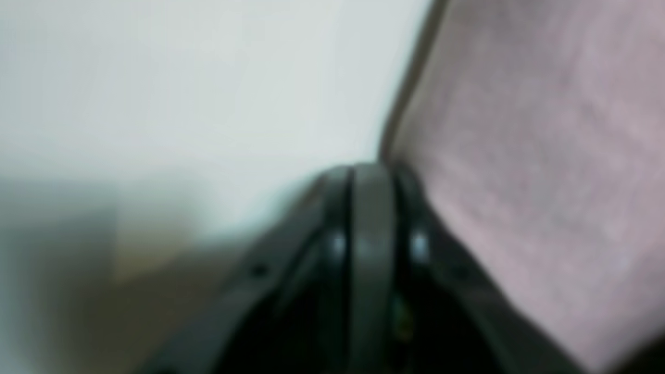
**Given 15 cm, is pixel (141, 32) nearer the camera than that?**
Yes

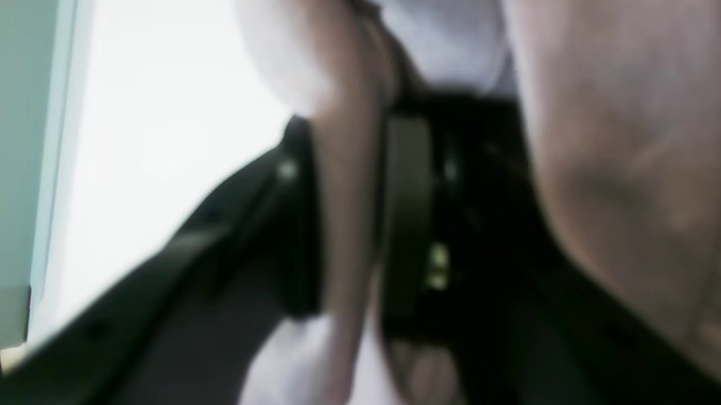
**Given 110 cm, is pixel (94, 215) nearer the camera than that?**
Yes

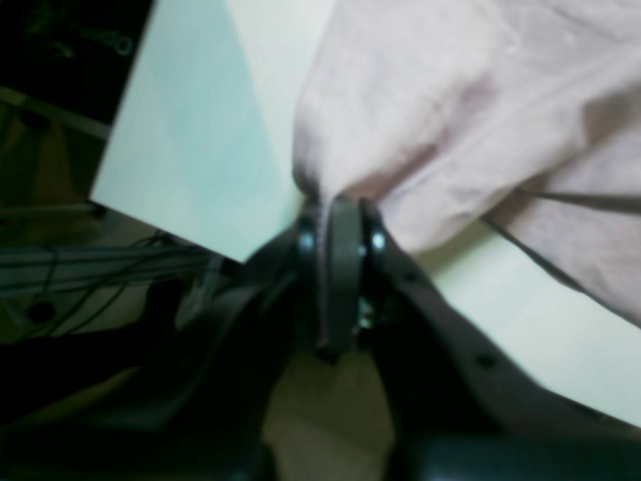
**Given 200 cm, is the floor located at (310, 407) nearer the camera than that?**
Yes

